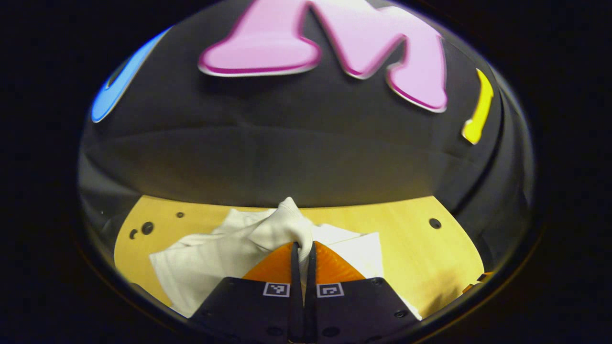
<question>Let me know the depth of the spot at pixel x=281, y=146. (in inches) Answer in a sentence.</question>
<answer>The estimated depth of the spot at pixel x=281, y=146 from the camera is 7.6 inches.</answer>
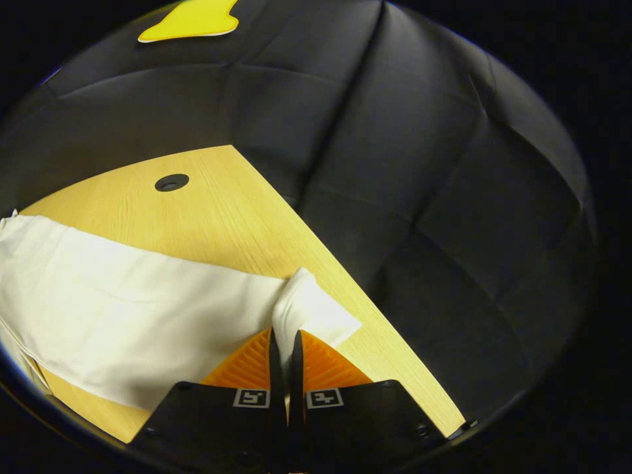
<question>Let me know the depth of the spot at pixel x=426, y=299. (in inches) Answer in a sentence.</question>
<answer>The estimated depth of the spot at pixel x=426, y=299 from the camera is 17.8 inches.</answer>
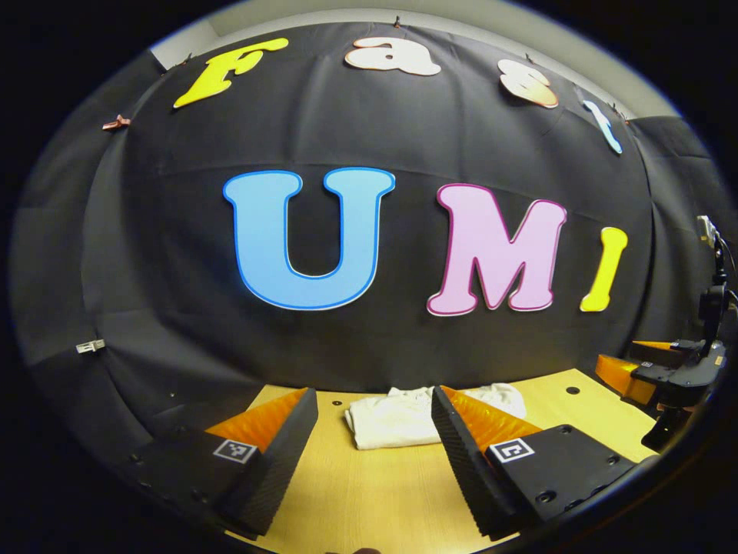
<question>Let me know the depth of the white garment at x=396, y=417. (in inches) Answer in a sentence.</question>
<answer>The estimated depth of the white garment at x=396, y=417 from the camera is 19.1 inches.</answer>
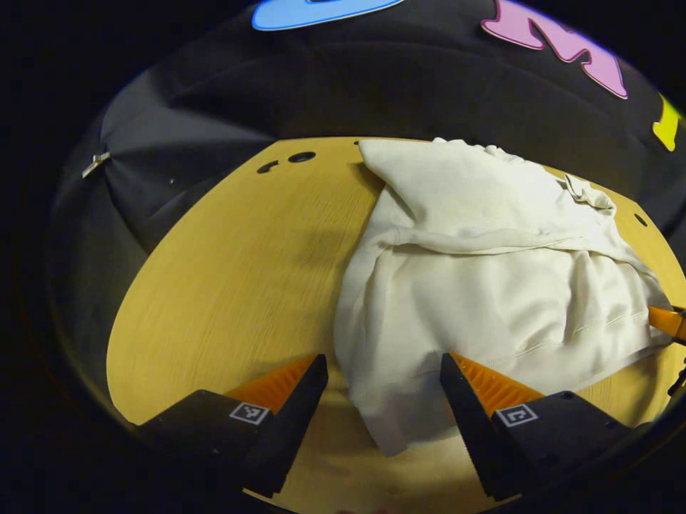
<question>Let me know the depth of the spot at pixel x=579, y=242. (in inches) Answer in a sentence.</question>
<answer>The estimated depth of the spot at pixel x=579, y=242 from the camera is 6.0 inches.</answer>
